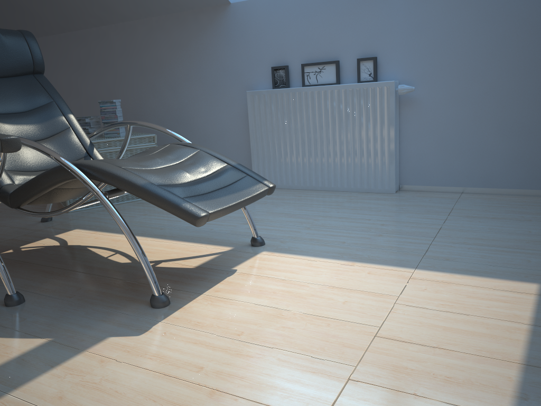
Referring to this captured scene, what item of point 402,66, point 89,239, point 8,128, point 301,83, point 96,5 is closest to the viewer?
point 8,128

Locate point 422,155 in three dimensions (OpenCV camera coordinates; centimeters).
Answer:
(110, -34, 337)

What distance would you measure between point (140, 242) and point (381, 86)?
1935mm

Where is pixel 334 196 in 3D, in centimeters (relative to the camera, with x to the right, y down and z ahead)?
(47, -5, 346)

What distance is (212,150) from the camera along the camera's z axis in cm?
239

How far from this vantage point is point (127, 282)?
2.08 meters

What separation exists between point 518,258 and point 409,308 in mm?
716

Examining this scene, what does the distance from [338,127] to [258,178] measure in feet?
4.76

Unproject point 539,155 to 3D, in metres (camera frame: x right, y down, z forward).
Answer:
(1.73, -0.31, 3.02)

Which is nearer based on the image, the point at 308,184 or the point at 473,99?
the point at 473,99

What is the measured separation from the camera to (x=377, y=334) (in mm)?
1498

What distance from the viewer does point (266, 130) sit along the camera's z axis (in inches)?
149

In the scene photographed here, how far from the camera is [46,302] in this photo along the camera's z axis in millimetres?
1921

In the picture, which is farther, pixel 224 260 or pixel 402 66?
pixel 402 66

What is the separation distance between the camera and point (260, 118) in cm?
379

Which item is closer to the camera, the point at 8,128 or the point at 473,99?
the point at 8,128

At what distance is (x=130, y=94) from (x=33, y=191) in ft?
8.78

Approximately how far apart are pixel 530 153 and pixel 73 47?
14.0ft

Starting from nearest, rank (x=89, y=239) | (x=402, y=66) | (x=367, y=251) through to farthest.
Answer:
1. (x=367, y=251)
2. (x=89, y=239)
3. (x=402, y=66)

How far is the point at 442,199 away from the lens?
3.16 meters

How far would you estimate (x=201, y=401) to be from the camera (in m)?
1.23

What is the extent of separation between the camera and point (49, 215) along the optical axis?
212 centimetres

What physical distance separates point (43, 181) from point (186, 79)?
2.40 meters
